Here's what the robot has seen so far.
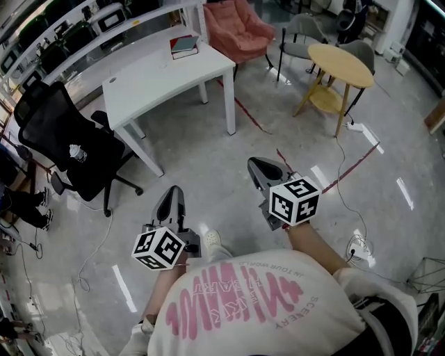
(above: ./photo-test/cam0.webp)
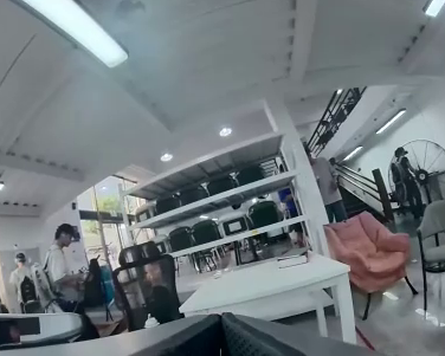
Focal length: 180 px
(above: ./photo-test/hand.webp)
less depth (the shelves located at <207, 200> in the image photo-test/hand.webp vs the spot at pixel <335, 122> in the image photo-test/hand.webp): The shelves located at <207, 200> in the image photo-test/hand.webp
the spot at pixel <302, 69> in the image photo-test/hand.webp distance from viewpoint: 2.4 m
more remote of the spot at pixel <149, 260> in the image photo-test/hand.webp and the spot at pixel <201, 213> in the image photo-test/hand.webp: The spot at pixel <201, 213> in the image photo-test/hand.webp
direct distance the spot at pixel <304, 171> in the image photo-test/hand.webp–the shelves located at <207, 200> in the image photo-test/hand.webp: 1.0 m
